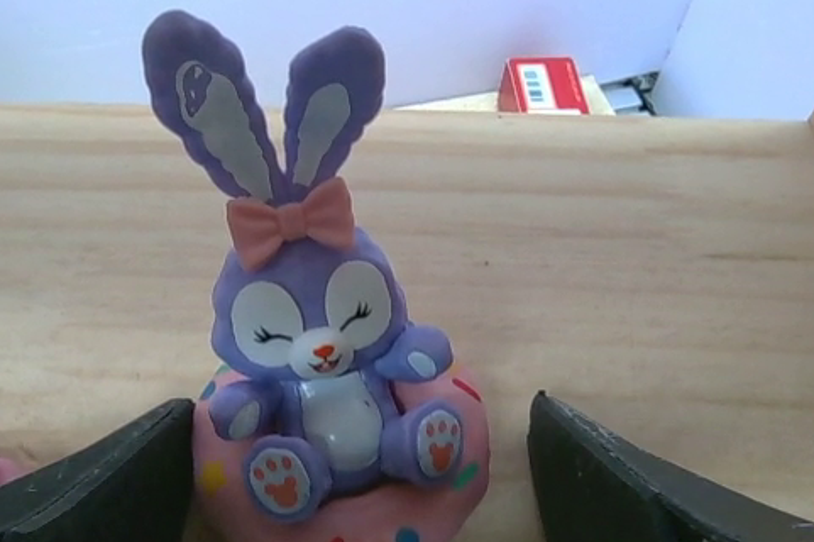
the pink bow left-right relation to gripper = left
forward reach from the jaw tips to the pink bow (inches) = 0.3
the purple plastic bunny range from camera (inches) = 4.8
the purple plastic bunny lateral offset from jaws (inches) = left 0.3
